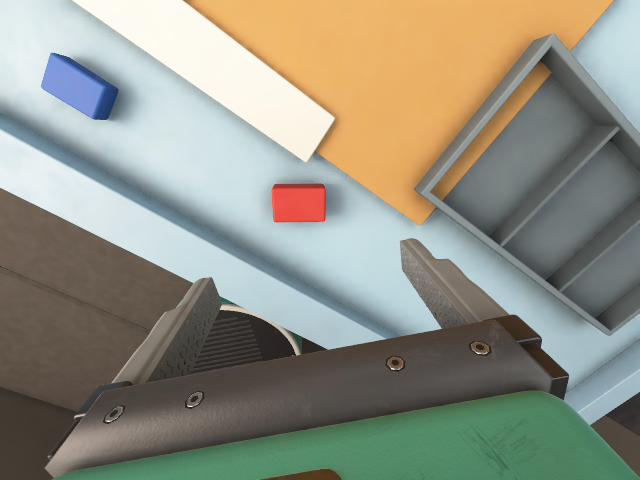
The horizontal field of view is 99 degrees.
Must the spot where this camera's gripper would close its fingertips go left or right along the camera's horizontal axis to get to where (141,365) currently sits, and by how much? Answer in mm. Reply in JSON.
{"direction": "left", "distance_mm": 59}

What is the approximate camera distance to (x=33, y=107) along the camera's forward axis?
28.0 centimetres

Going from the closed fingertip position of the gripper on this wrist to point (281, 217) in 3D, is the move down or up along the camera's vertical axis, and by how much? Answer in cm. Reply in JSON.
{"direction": "up", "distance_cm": 4.5}

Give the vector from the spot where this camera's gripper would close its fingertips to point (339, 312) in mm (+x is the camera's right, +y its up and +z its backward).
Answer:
(33, -77, -201)

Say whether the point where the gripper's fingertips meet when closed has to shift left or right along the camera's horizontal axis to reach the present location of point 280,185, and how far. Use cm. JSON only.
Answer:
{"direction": "left", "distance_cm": 3.8}

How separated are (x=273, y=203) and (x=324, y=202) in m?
0.06

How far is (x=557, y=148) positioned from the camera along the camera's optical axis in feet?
1.04

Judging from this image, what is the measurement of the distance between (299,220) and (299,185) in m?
0.04

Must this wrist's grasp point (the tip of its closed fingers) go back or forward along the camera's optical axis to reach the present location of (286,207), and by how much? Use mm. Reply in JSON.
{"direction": "forward", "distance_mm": 142}

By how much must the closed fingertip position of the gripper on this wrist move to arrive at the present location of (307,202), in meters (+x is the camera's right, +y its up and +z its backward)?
(-0.007, 0.061, -0.142)

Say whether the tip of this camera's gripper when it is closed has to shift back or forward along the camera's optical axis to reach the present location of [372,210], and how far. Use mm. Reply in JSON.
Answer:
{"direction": "forward", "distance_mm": 179}

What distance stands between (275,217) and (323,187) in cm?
6.4

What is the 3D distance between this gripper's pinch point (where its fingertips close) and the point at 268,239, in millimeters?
196

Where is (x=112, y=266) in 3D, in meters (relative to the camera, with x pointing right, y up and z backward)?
(-0.883, -0.113, -1.165)

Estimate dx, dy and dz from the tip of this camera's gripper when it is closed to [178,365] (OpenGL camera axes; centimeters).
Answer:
(-5.1, -3.2, 5.0)

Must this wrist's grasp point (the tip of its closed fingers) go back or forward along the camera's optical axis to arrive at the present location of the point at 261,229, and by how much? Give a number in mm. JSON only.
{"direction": "forward", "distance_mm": 181}

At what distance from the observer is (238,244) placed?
350mm

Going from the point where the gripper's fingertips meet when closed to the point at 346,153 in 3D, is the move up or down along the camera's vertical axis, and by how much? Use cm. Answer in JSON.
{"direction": "up", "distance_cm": 11.5}

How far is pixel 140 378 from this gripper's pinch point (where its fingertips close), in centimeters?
9.2

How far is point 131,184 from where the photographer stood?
1.032ft
